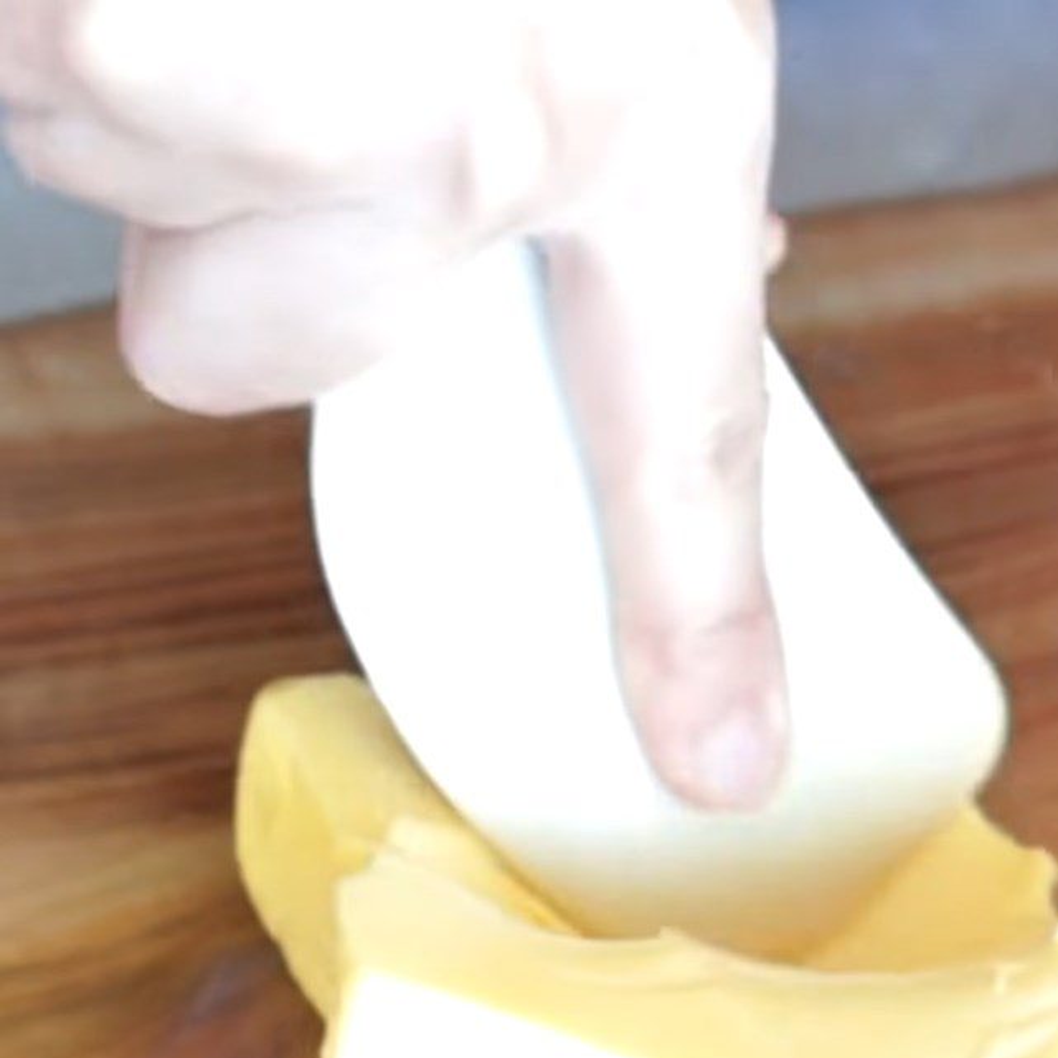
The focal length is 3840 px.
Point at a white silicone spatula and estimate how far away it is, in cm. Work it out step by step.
Position in the image: (540, 641)
Edges: (322, 403), (902, 849)
Span in the image = √((902 - 322)² + (849 - 403)²) = 732 px
True span ≈ 8.2 cm
Depth = focal length × true span / span in the image = 3840 × 8.2 / 732 = 43.0 cm
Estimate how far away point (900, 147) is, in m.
0.549
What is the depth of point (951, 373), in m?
0.519
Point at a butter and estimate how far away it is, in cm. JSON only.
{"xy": [700, 1020], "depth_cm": 37.1}
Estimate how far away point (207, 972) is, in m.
0.436
